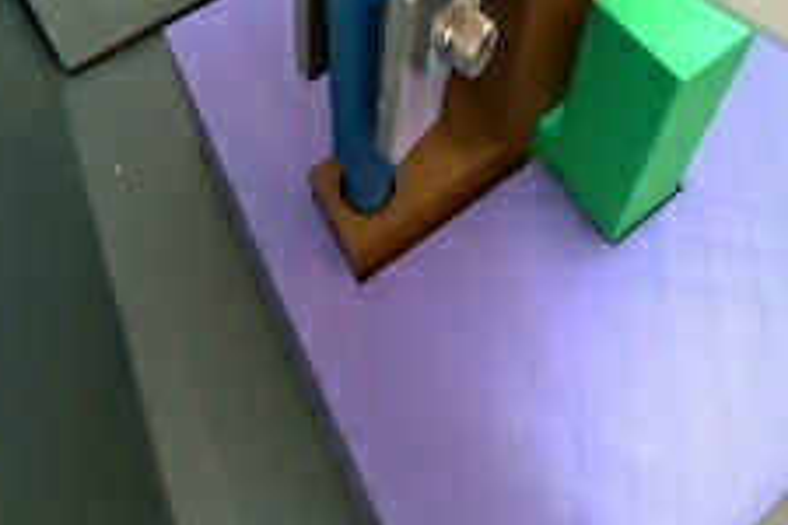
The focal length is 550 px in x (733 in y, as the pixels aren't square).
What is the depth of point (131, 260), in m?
0.255
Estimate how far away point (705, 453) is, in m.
0.145
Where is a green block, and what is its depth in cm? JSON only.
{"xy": [656, 64], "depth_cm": 14.0}
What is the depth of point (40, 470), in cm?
15.5
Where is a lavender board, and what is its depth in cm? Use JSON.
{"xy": [541, 428], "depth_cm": 15.2}
